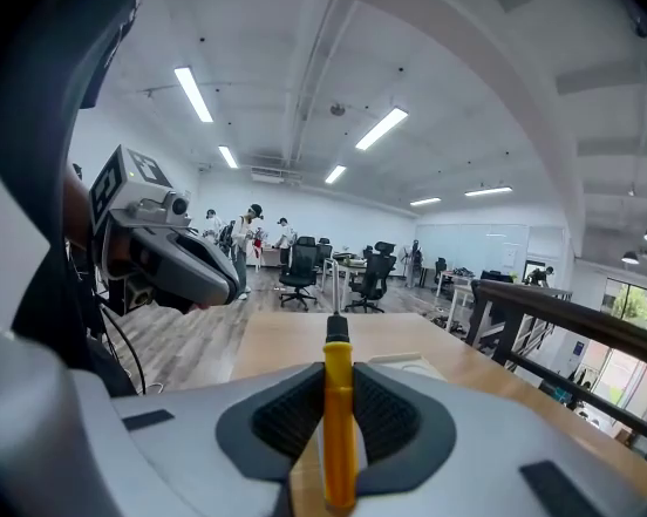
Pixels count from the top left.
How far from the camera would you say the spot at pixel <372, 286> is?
about 8.3 feet

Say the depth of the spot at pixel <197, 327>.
about 5.7 feet

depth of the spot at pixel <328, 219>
about 18.5 feet

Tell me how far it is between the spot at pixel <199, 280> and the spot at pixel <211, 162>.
about 20.1 feet

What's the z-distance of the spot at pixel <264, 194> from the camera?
about 17.3 feet

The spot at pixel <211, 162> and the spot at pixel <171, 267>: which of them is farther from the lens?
the spot at pixel <211, 162>

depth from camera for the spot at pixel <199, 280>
about 0.4 feet

